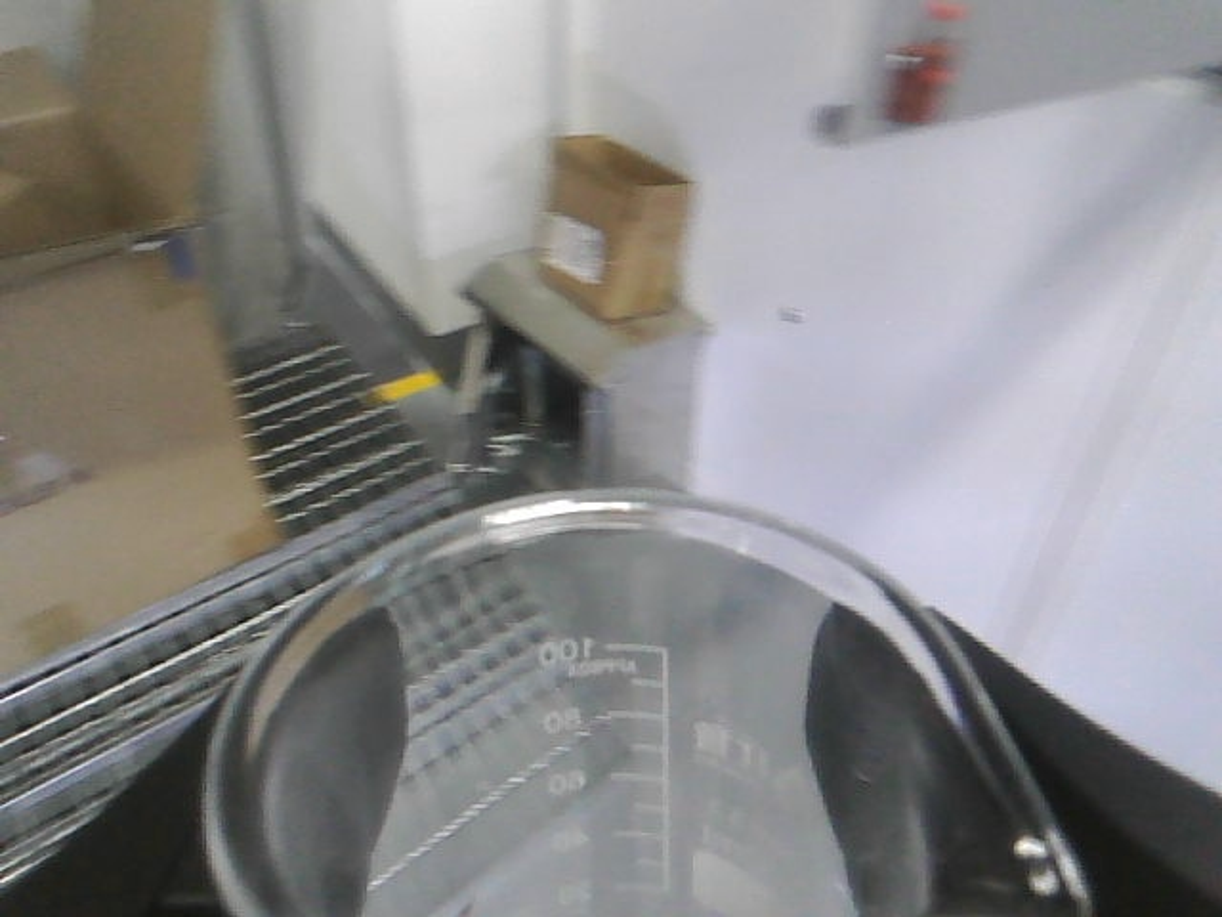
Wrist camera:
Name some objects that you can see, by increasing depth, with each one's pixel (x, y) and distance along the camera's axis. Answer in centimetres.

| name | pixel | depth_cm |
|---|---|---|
| brown cardboard box | [113, 371] | 97.6 |
| brown cardboard box | [613, 222] | 131.1 |

